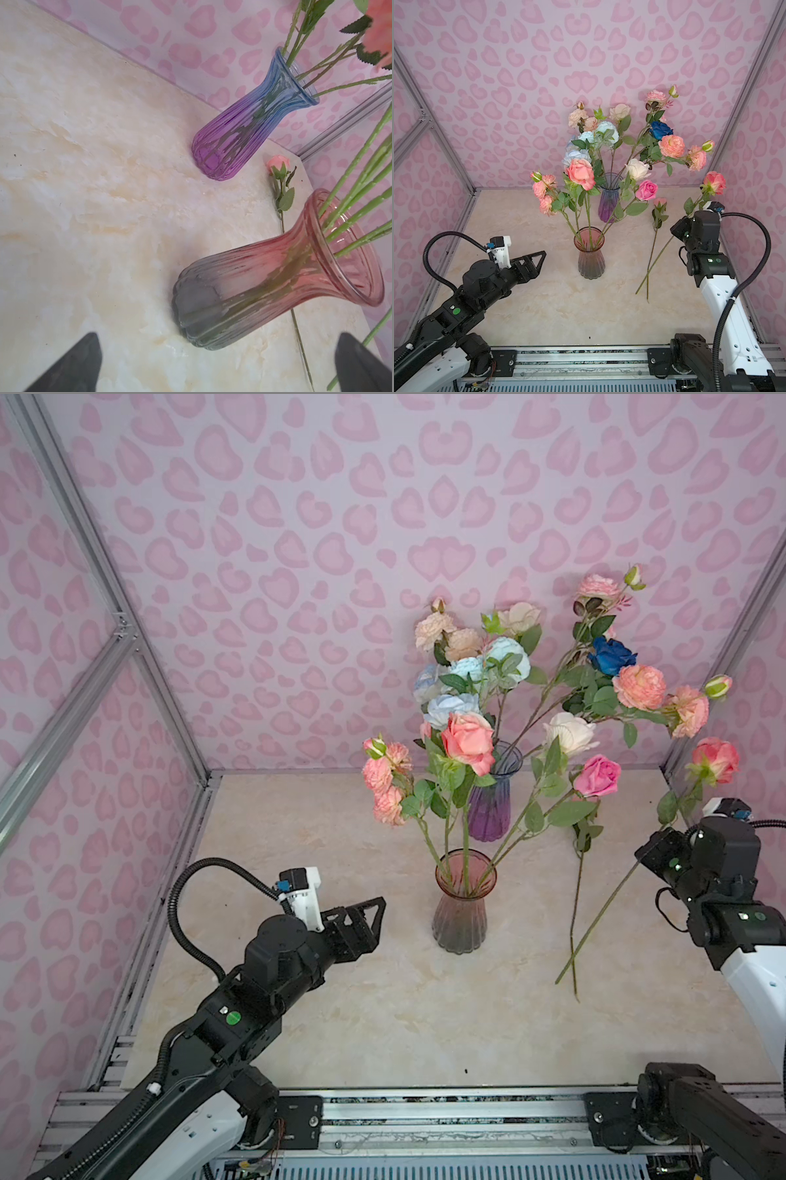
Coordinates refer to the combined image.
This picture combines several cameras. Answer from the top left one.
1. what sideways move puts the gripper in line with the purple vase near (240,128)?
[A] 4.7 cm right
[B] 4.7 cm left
A
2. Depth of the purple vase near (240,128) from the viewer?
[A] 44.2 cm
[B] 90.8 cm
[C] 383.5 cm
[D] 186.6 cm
A
